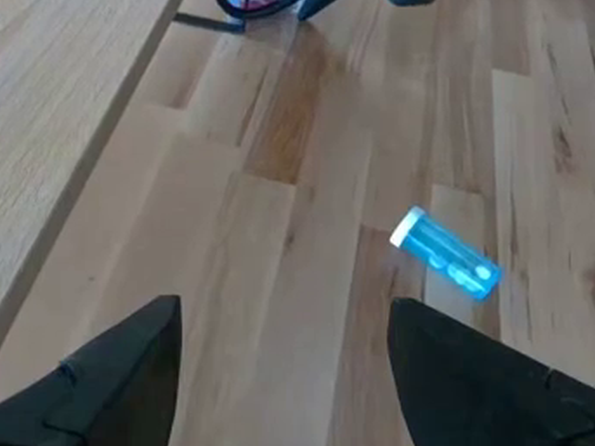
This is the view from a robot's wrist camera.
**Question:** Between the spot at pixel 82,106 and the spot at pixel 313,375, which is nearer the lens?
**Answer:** spot at pixel 82,106

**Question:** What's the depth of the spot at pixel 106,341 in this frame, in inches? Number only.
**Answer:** 3.2

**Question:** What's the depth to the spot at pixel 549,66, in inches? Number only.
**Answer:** 19.5

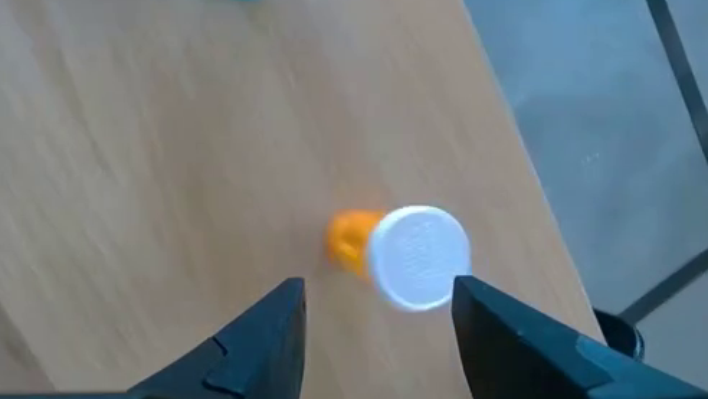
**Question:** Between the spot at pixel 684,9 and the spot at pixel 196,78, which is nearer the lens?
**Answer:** spot at pixel 196,78

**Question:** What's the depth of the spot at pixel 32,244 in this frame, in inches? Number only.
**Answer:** 5.7

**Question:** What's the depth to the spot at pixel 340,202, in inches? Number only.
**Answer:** 6.9

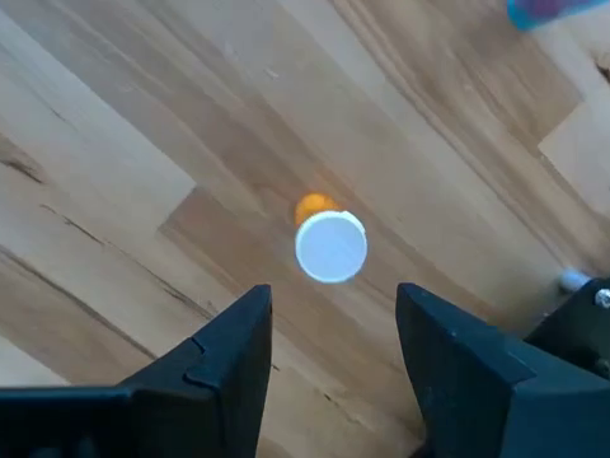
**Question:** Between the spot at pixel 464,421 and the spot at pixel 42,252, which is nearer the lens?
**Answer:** spot at pixel 464,421

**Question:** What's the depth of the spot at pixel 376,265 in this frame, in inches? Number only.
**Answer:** 8.5

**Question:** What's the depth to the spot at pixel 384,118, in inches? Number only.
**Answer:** 7.8

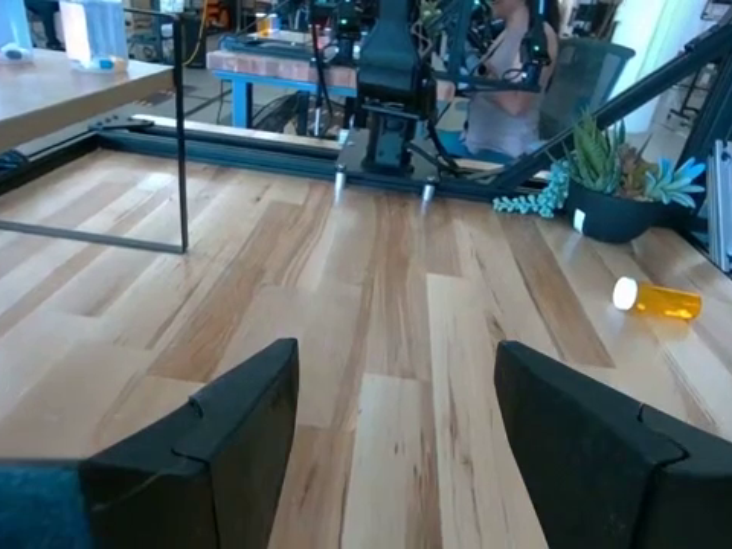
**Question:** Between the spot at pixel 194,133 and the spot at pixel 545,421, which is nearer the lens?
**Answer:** spot at pixel 545,421

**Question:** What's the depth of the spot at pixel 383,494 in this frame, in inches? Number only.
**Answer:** 9.3

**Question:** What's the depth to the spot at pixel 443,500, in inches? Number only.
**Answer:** 9.3

